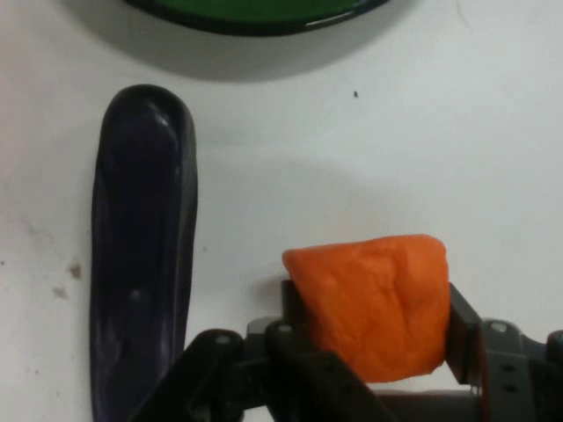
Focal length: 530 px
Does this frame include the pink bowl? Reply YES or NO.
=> NO.
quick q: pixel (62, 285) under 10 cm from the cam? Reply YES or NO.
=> NO.
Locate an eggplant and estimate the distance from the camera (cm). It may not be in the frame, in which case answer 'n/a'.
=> (141, 263), 21.3 cm
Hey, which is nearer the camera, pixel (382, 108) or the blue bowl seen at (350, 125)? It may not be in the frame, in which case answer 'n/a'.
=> n/a
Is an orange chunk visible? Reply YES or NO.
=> YES.
